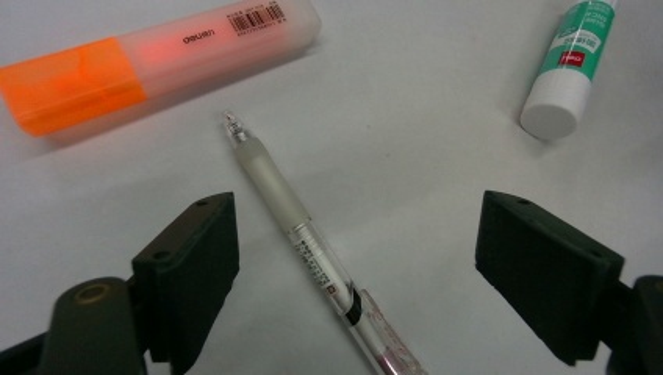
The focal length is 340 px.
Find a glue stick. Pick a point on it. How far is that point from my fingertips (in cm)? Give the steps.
Where the fingertips would meet: at (360, 210), depth ≈ 11.4 cm
Glue stick: at (554, 108), depth ≈ 16.2 cm
Ahead = object depth − fingertip depth = 16.2 − 11.4 = 4.8 cm
Right of the fingertips ≈ 9.8 cm
Down from the fingertips ≈ -4.6 cm
Total distance = √(ahead² + right² + down²) = √(4.8² + 9.8² + (-4.6)²) = 11.8 cm
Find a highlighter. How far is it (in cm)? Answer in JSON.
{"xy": [64, 88], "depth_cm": 11.7}
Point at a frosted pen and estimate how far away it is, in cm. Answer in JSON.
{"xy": [393, 360], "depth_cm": 13.6}
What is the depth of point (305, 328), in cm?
13.2
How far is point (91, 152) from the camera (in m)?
0.128
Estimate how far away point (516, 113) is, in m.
0.185
